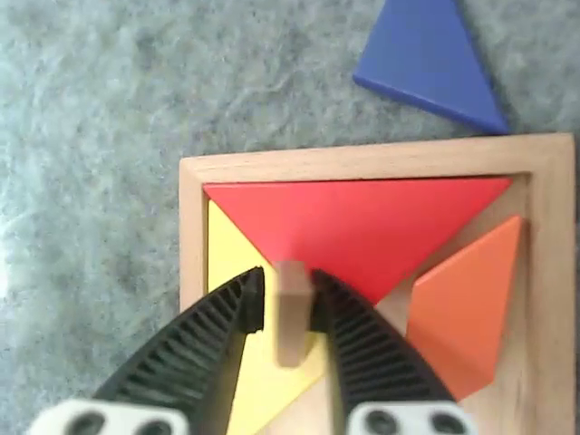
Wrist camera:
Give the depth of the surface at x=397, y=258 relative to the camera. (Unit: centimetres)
Approximately 12.2 cm.

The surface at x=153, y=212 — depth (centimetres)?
That's 15.9 cm.

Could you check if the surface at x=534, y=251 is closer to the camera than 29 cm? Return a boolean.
True

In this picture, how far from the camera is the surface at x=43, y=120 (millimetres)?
Maybe 177 mm.

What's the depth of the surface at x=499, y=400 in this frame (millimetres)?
Maybe 121 mm.

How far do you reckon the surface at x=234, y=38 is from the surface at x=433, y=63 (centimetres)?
It comes to 7.2 cm.

